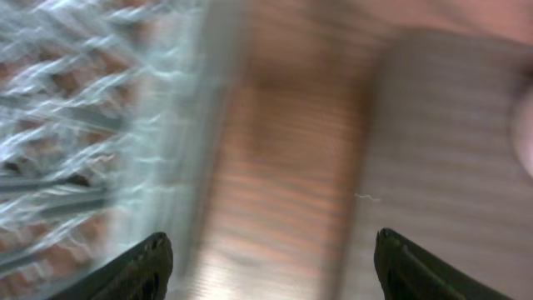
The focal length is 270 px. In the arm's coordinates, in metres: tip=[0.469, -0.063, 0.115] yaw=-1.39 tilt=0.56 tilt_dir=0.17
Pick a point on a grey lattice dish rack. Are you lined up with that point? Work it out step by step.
Grey lattice dish rack: pixel (117, 69)
Spot straight below the gripper: (265, 208)
Offset right in the image ≈ -0.120 m
Offset up in the image ≈ 0.109 m
Image right, in the arm's axes = (cos(yaw), sin(yaw)) = (cos(-1.39), sin(-1.39)) = (0.180, -0.984)
Image up, in the arm's axes = (-sin(yaw), cos(yaw)) = (0.984, 0.180)
Move = offset right * image right + offset up * image up = -0.120 * (0.180, -0.984) + 0.109 * (0.984, 0.180) = (0.086, 0.138) m
Goal = tip + move = (0.469, -0.063) + (0.086, 0.138) = (0.555, 0.075) m
Distance to move = sqrt(0.086^2 + 0.138^2) = 0.163 m
Lined up (within 0.02 m)? 0.163 >= 0.02, so no
